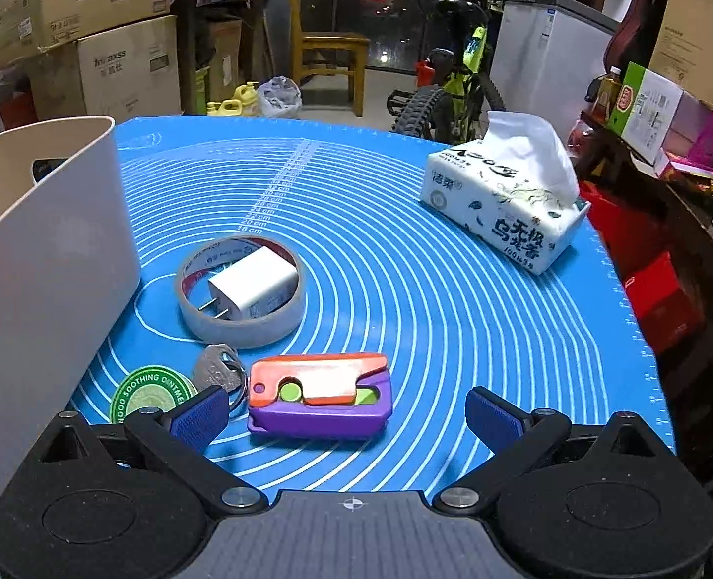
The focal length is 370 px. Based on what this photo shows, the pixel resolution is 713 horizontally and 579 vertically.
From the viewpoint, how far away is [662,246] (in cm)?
69.6

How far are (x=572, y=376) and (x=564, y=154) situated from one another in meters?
0.180

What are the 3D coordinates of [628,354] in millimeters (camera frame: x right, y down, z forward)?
(217, 49, 235)

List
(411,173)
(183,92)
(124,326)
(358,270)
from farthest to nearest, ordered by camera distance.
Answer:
(183,92), (411,173), (358,270), (124,326)

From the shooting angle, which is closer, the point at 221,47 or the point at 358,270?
the point at 358,270

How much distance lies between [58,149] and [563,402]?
0.393 m

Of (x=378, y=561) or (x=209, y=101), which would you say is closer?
(x=378, y=561)

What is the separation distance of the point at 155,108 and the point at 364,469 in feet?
3.805

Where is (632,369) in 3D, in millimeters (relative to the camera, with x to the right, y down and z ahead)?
(214, 59, 225)

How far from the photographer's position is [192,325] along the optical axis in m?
0.212

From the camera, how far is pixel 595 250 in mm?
332

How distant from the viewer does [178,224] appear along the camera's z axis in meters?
0.296

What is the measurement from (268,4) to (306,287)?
1916 millimetres

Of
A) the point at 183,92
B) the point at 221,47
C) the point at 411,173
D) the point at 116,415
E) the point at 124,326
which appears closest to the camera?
the point at 116,415

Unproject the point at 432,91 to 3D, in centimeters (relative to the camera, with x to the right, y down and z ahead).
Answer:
(13.6, -35.3, 58.6)

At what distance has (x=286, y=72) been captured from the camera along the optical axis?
1813 mm

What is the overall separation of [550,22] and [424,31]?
1.961 m

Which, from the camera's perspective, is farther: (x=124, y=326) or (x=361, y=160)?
(x=361, y=160)

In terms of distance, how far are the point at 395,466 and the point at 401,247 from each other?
0.578 feet

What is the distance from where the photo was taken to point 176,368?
198 millimetres

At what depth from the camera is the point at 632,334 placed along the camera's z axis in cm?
25.1

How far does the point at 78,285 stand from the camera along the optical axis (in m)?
0.158

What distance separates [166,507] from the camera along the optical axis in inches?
1.89
